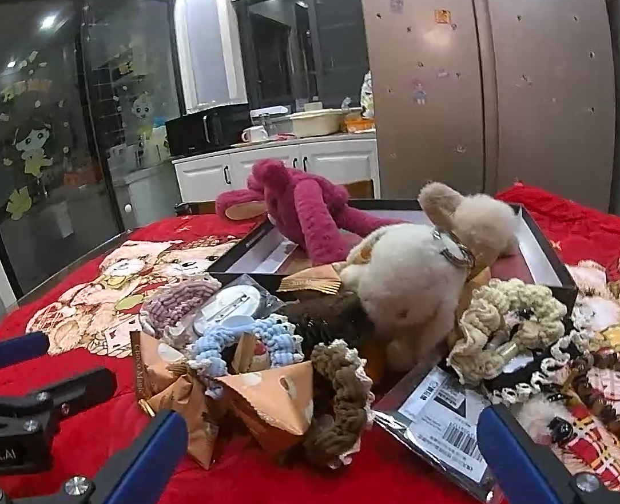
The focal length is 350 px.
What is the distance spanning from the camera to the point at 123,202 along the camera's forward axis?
1.90 metres

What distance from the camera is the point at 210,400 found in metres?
0.17

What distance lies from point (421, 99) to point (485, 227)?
1.01m

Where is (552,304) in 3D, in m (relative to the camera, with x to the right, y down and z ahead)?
(0.130, 0.023, 0.155)

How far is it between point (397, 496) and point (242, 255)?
289mm

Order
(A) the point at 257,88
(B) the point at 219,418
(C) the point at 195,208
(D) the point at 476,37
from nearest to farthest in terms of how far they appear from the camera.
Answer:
(B) the point at 219,418, (C) the point at 195,208, (D) the point at 476,37, (A) the point at 257,88

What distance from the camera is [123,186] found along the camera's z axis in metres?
1.89

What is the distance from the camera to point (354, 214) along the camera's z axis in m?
0.37

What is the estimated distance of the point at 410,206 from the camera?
1.422 ft

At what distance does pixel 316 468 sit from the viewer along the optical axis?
155 mm

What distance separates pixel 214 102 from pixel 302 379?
8.084ft

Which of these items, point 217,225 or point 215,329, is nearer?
point 215,329

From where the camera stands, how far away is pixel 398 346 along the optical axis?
19.2 cm

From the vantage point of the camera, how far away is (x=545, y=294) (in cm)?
15.8

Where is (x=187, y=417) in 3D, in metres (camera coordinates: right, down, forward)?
(-0.069, 0.087, 0.168)

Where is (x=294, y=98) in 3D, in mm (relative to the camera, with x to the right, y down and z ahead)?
(-111, -1025, 2179)

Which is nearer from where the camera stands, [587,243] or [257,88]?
[587,243]

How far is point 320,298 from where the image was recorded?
0.21 meters

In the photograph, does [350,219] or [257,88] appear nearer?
[350,219]

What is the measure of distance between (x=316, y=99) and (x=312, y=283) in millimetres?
2125

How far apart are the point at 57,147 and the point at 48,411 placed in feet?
6.26

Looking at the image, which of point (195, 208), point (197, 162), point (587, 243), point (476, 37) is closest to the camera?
point (587, 243)

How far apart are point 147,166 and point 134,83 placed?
1.879 ft
